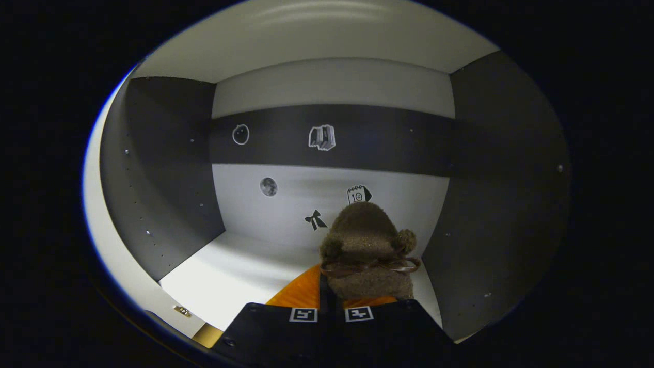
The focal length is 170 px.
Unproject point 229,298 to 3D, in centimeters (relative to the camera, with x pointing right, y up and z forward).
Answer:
(-16.4, -21.5, 17.2)

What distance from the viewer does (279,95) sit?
25.9cm

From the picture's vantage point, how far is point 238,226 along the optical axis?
360 millimetres

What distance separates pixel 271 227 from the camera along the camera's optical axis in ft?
1.111

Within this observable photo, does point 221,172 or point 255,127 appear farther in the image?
point 221,172

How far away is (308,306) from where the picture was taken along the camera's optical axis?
70mm

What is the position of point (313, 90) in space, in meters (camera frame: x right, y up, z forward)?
(-0.025, 0.188, 0.247)

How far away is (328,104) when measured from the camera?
25.1 centimetres

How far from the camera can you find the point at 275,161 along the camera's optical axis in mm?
294

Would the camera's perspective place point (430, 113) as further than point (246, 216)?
No

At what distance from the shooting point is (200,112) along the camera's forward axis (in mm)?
248

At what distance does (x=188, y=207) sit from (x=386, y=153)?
407 millimetres

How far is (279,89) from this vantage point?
255mm

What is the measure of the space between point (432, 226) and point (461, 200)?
0.341ft

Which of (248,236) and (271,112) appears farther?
(248,236)

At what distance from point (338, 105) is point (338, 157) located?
103 mm

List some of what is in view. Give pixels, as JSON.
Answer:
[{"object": "bow", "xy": [403, 265]}]

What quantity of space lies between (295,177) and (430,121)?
0.883 ft
